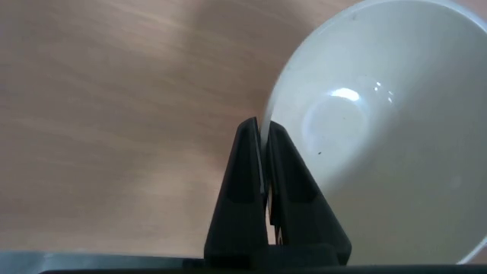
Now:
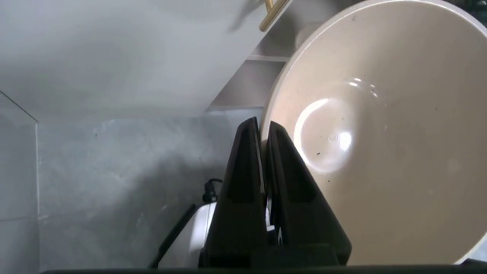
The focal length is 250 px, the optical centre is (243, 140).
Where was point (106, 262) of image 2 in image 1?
out of view
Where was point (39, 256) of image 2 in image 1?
out of view
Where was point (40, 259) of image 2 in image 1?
out of view
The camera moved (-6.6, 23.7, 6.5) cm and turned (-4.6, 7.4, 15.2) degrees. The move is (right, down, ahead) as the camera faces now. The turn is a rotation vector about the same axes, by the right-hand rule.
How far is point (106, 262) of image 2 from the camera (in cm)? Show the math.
In image 1: out of view, so can't triangulate
Estimated depth ≈ 66.1 cm
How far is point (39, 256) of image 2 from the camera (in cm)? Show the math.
In image 1: out of view, so can't triangulate
Estimated depth ≈ 60.6 cm
